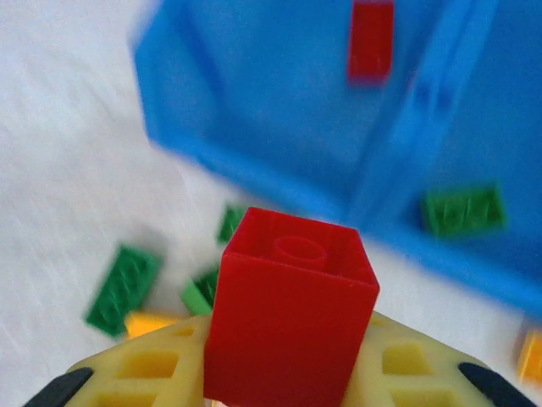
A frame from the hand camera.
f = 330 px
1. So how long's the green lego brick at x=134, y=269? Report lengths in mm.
66 mm
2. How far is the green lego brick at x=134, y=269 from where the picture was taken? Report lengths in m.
0.251 m
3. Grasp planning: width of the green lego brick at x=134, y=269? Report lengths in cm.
3.3 cm
